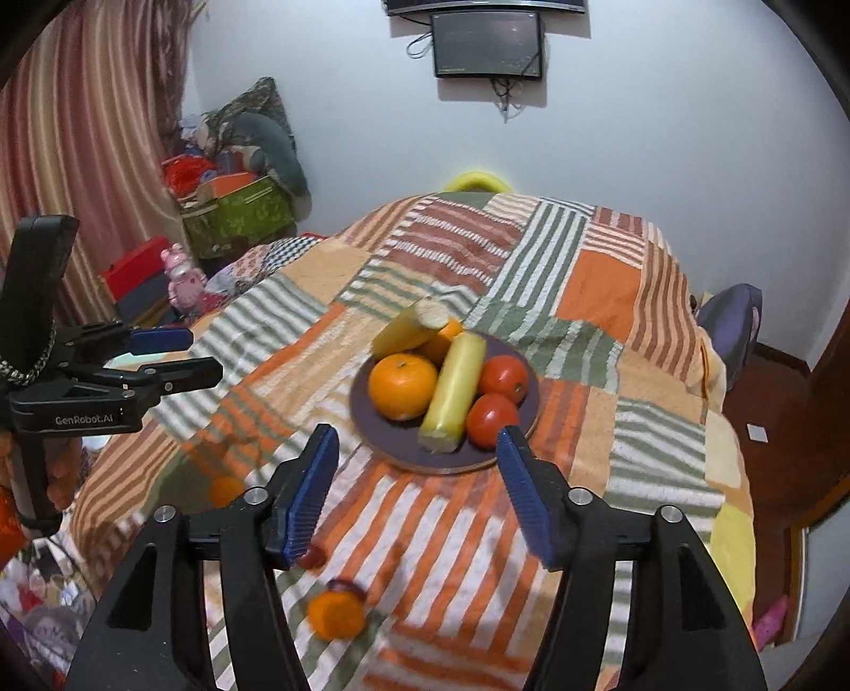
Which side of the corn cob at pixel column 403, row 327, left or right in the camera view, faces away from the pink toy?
right
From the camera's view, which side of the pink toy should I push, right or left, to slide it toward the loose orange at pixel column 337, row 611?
left
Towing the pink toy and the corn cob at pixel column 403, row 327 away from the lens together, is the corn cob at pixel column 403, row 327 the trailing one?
yes
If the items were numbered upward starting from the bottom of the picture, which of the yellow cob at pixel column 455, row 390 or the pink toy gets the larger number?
the pink toy
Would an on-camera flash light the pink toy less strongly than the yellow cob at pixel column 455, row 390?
yes
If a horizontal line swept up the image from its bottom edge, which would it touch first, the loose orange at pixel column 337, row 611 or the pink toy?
the loose orange
